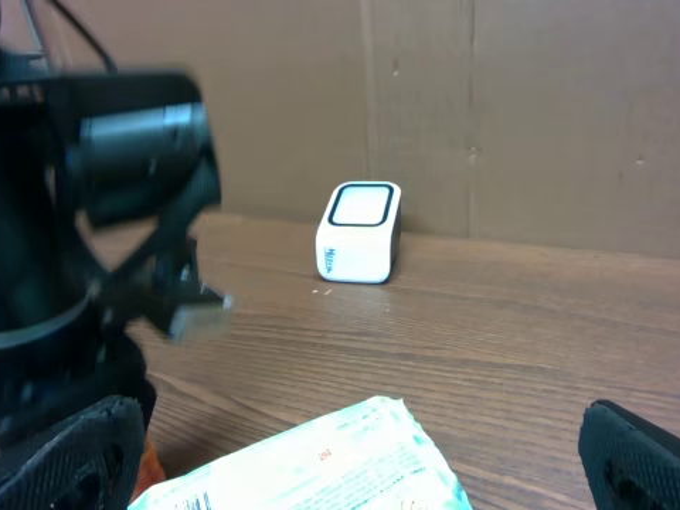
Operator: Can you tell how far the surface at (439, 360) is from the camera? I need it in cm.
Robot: 40.1
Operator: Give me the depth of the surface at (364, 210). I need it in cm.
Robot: 55.5
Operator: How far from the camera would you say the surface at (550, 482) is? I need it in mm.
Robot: 282
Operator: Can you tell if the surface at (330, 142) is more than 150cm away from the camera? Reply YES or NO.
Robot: NO
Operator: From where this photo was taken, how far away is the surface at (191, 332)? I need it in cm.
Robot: 26.9
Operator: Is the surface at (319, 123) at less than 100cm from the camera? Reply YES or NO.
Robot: YES
